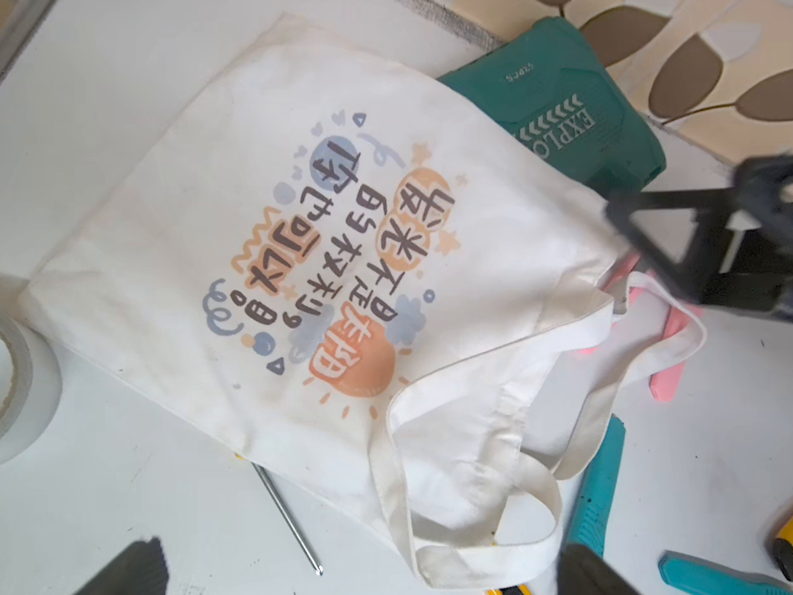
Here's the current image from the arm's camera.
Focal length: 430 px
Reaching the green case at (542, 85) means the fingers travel 0.18 meters right, 0.09 meters up and 0.40 meters forward.
